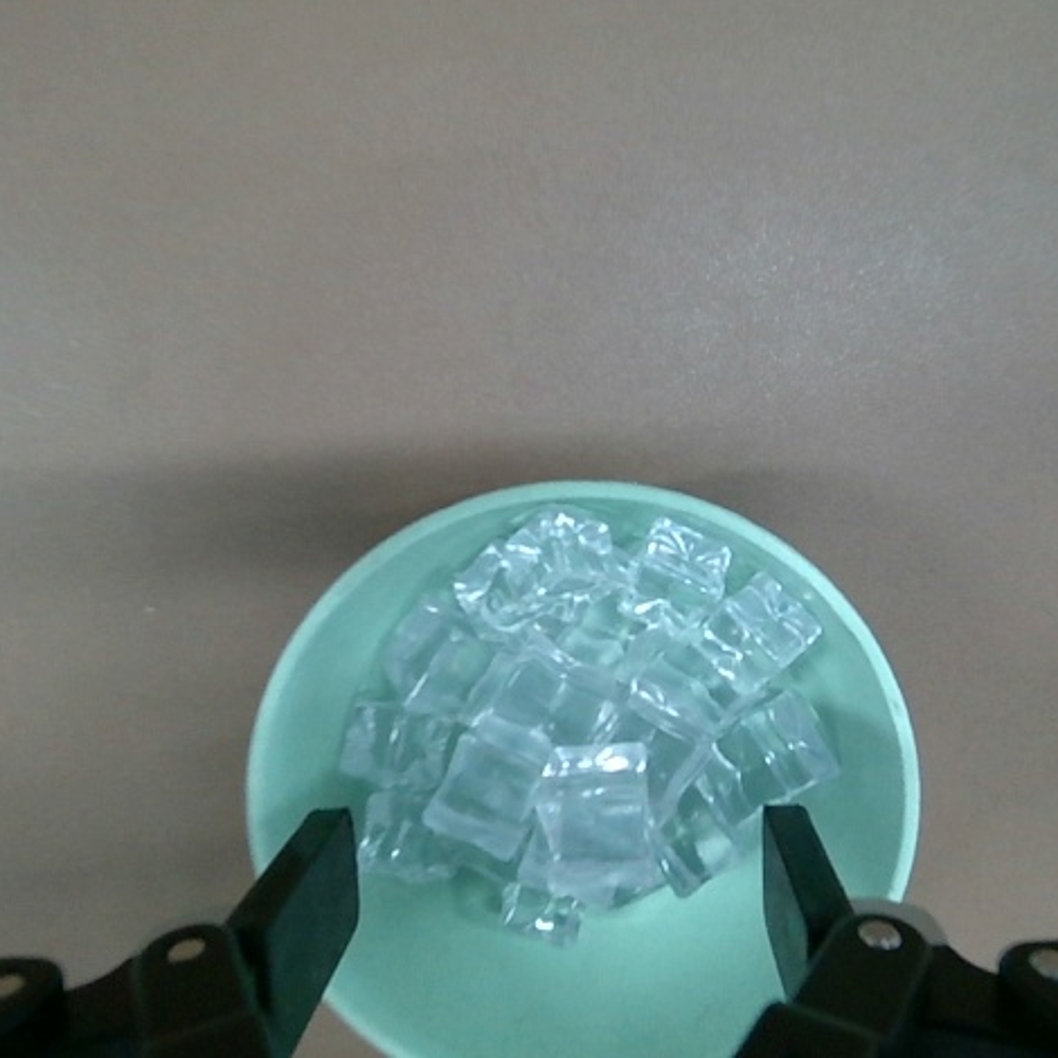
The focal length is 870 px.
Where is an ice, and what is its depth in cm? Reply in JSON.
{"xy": [482, 804], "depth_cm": 20.4}
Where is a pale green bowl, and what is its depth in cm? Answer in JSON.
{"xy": [667, 978], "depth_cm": 20.1}
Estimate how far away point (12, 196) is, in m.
0.210
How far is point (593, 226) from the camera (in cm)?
21.1
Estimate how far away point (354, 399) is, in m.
0.217
